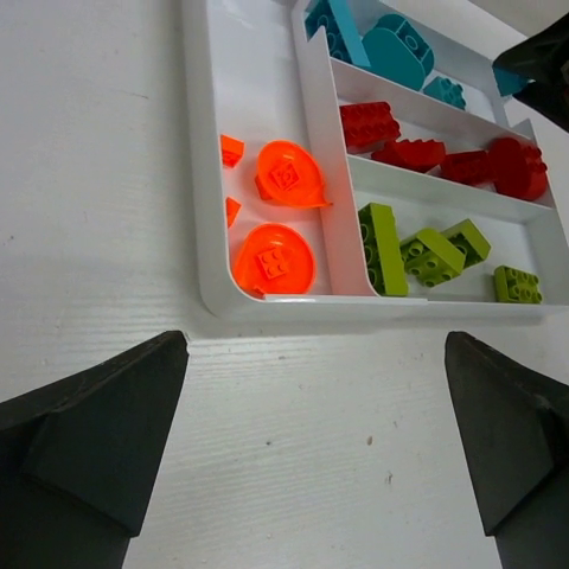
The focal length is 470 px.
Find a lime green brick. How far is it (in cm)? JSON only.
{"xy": [377, 218], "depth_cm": 30.3}
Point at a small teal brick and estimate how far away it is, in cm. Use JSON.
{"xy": [443, 89], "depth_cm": 42.9}
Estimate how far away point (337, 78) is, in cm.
34.7
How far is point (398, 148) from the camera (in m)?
0.339
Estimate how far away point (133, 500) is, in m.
0.111
